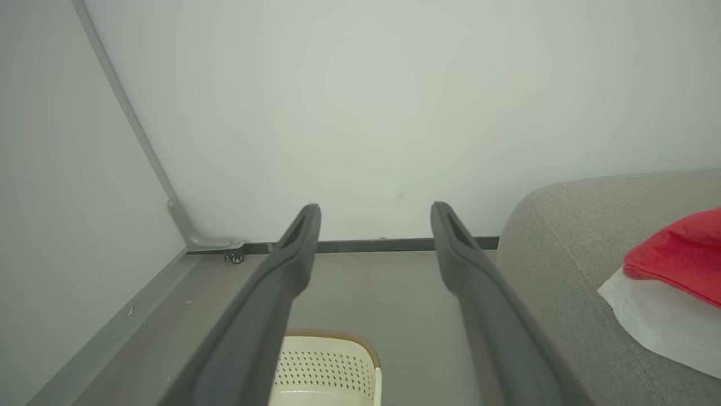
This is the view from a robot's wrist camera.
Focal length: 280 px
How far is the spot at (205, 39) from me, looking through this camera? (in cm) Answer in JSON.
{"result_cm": 71.0}

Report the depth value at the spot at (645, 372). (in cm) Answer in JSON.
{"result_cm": 23.4}

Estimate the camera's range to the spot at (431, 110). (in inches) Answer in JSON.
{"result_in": 27.7}

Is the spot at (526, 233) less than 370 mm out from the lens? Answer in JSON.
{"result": false}

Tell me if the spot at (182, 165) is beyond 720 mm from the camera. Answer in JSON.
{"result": true}

